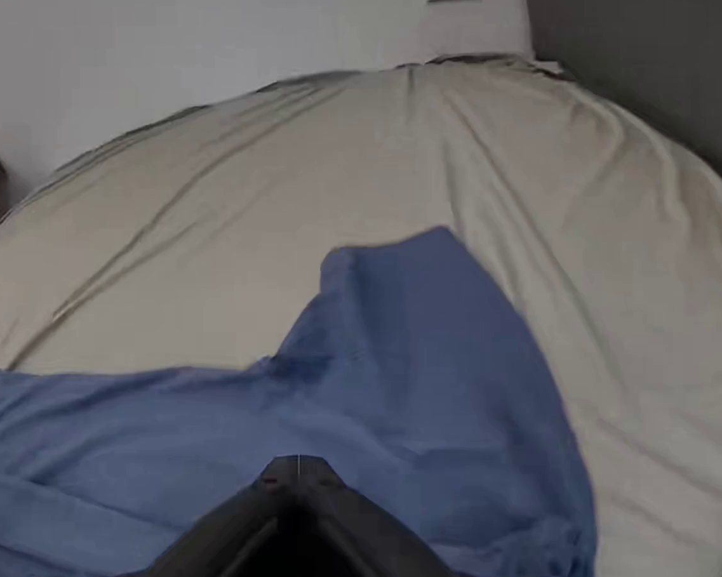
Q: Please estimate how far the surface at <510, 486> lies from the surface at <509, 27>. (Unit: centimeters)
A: 130.9 centimeters
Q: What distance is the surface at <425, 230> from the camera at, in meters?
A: Roughly 0.375 meters.
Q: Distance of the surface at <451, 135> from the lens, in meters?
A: The surface at <451, 135> sits about 0.551 meters away.
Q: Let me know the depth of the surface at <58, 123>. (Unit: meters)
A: The surface at <58, 123> sits about 1.011 meters away.
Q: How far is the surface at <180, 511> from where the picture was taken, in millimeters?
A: That's 191 millimeters.
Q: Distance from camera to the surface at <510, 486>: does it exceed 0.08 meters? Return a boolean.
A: true
